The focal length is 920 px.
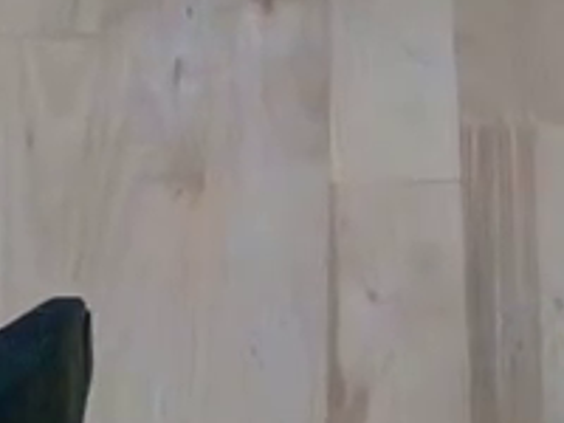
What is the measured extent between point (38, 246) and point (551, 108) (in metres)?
0.195

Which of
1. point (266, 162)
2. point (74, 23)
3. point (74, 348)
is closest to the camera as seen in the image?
point (74, 348)

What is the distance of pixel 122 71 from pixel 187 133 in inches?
1.54

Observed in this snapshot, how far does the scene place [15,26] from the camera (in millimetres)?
368

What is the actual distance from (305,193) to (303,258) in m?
0.024

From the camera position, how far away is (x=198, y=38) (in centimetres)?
35.9

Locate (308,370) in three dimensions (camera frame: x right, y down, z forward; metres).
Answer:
(0.009, 0.053, 0.312)

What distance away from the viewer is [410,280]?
319mm

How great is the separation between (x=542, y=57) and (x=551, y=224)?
6.6cm

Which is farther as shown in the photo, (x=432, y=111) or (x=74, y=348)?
(x=432, y=111)

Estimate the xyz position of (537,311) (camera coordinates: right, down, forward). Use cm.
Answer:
(8.5, 3.3, 31.1)

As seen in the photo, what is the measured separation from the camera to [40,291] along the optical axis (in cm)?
33.0

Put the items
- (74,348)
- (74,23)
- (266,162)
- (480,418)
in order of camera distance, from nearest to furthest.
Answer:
(74,348) < (480,418) < (266,162) < (74,23)

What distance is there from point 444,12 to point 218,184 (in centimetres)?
11.0

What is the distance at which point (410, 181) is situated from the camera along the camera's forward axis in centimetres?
33.1

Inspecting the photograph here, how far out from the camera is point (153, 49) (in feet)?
1.177

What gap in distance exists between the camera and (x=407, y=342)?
312 mm

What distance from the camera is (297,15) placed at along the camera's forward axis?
358mm

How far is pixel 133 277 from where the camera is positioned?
1.078ft

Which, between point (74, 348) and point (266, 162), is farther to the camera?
point (266, 162)

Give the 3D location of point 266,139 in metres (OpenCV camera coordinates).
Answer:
(-0.006, -0.027, 0.342)

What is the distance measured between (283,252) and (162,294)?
0.046 metres
